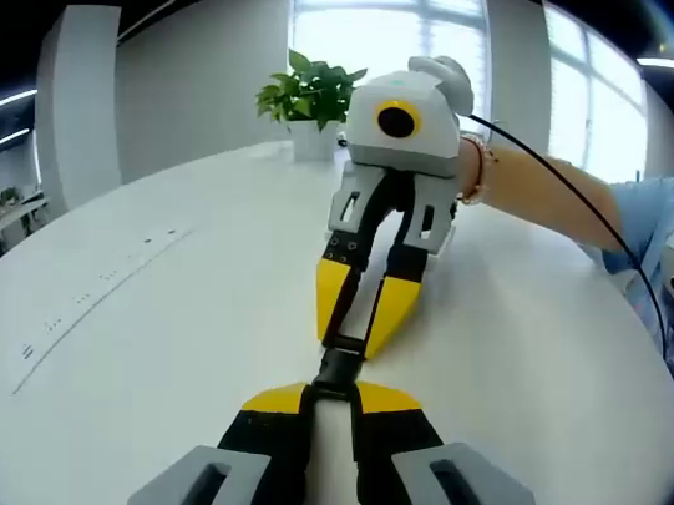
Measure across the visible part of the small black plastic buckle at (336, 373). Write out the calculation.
True size ≈ 1.9 cm
Edges: (320, 368), (355, 379)
Size in the image = √((355 − 320)² + (379 − 368)²) = 37 px
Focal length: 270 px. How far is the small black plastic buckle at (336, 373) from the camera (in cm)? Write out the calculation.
Distance from the camera = focal length × true size ÷ size in the image = 270 × 1.9 ÷ 37 = 13.9 cm
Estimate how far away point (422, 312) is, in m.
0.181
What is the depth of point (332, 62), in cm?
164.8
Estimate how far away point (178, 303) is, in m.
0.185
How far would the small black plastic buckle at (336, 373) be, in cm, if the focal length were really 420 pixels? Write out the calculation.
Distance from the camera = focal length × true size ÷ size in the image = 420 × 1.9 ÷ 37 = 21.6 cm
